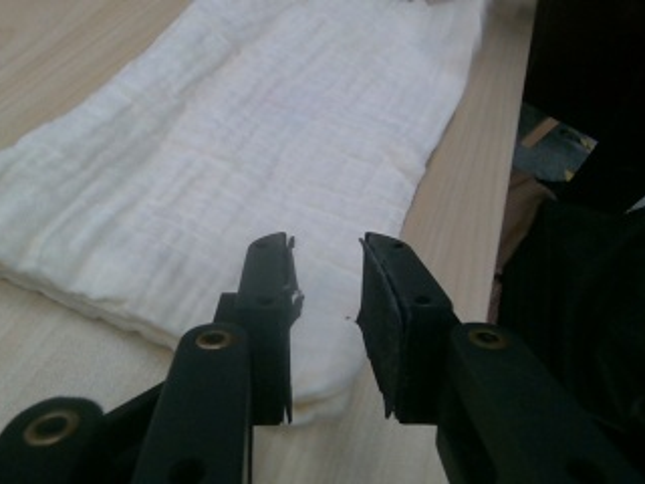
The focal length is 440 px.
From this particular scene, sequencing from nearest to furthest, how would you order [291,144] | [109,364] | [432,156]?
[109,364] < [291,144] < [432,156]

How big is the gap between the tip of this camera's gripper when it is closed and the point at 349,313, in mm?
58

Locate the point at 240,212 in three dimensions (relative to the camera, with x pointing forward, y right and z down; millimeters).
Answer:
(171, -32, -12)

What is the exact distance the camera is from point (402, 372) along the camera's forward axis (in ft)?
0.26

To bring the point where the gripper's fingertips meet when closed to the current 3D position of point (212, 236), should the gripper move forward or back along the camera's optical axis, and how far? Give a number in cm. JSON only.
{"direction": "forward", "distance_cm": 4.7}

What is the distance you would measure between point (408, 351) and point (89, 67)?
7.27 inches

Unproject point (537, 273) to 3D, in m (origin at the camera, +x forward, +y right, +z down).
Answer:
(0.282, 0.132, 0.019)

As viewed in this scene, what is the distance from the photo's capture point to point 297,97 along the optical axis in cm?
21.9

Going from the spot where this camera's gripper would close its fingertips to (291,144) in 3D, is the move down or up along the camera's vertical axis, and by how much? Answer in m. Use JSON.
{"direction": "up", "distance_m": 0.052}

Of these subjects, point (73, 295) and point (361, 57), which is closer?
point (73, 295)

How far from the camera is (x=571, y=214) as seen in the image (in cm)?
32.4

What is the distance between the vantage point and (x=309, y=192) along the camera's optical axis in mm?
189

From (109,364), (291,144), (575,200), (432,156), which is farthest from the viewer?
(575,200)

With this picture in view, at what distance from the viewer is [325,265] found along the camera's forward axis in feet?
0.57

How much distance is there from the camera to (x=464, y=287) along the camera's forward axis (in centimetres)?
19.4

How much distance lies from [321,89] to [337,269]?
106 mm

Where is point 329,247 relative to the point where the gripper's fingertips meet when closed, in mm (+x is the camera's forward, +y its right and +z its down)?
(64, 3, -6)

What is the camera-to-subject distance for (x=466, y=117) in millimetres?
263

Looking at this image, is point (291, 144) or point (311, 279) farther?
point (291, 144)

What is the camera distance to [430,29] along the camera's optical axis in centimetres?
30.4

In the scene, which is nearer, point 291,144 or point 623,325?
point 291,144

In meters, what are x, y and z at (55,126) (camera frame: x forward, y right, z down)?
(0.161, -0.104, -0.045)

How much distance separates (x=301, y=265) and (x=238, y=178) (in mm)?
45

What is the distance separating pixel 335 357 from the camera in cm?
15.6

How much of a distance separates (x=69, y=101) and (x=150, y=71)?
39 mm

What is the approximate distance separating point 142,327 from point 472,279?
13.8cm

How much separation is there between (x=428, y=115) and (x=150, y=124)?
0.494 feet
